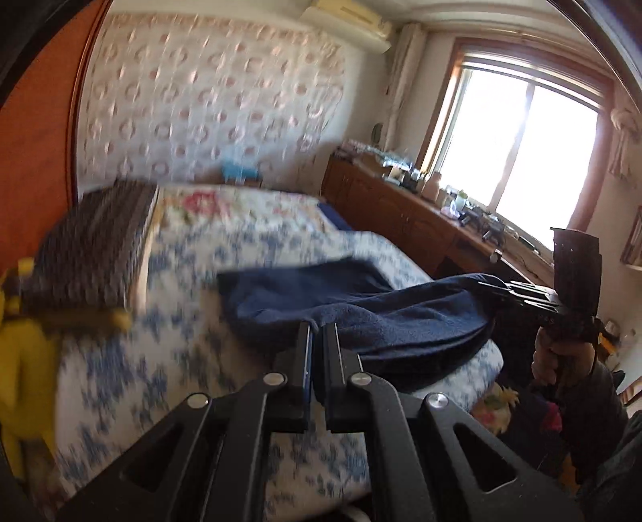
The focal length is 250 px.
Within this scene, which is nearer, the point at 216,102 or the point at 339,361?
the point at 339,361

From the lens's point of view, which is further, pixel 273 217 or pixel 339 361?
pixel 273 217

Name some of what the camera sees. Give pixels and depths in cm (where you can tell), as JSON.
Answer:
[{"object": "dark patterned cushion", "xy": [92, 248]}, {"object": "long wooden cabinet", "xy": [421, 225], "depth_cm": 150.5}, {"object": "blue-flowered bedspread", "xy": [169, 321], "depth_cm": 24.9}, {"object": "small navy blue garment", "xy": [360, 305]}, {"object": "yellow soft toy", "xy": [20, 353]}]

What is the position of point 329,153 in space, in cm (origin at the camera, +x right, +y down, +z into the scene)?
(9.9, -111.0, 224.9)

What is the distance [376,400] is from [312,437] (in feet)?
0.576

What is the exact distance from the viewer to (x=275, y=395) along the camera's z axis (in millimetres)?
70

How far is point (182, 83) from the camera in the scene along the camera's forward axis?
4.180 feet

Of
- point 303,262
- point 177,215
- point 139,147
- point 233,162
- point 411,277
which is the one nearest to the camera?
point 303,262

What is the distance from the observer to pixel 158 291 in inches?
10.99

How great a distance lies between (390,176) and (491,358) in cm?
172.1

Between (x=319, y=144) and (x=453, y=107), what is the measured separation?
1305mm

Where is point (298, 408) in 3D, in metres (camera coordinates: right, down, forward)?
(-0.006, 0.042, 0.066)

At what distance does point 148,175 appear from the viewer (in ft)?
5.165

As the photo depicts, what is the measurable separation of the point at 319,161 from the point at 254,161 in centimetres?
64.0

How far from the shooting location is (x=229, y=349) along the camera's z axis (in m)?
0.248

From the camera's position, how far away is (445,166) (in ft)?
5.864

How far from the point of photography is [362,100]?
203.3 cm

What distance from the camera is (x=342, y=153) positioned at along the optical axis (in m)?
2.193
